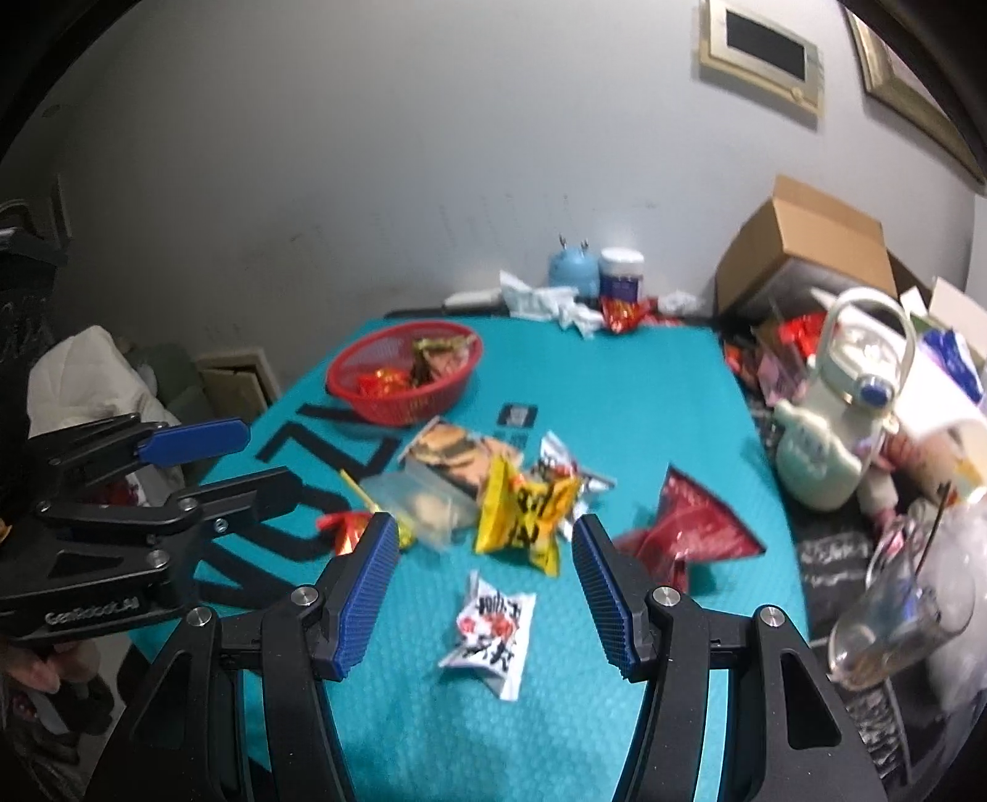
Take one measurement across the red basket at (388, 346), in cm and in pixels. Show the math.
True span ≈ 16.3 cm
Edges: (331, 394), (482, 354)
Span in the image = √((482 − 331)² + (394 − 354)²) = 156 px
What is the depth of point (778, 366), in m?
0.354
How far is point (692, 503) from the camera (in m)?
0.222
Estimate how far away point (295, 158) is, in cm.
55.8
